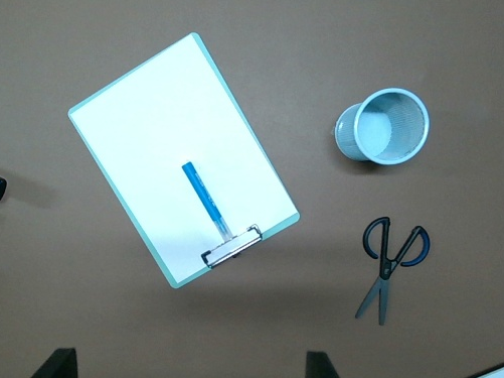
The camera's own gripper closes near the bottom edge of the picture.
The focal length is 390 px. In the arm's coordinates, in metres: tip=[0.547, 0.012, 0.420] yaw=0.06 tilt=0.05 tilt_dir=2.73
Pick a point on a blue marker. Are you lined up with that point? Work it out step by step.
Blue marker: pixel (188, 167)
Where the gripper would land: (223, 233)
Offset right in the picture ≈ -0.047 m
Offset up in the picture ≈ 0.097 m
Picture right, in the arm's axes = (cos(yaw), sin(yaw)) = (cos(0.06), sin(0.06)) = (0.998, 0.060)
Picture up, in the arm's axes = (-sin(yaw), cos(yaw)) = (-0.060, 0.998)
Move = offset right × picture right + offset up × picture up = -0.047 × (0.998, 0.060) + 0.097 × (-0.060, 0.998) = (-0.053, 0.094) m
Goal = tip + move = (0.547, 0.012) + (-0.053, 0.094) = (0.494, 0.106) m
Distance to move = √((-0.053)² + 0.094²) = 0.108 m
Lined up (within 0.02 m)? 0.108 ≥ 0.02, so no
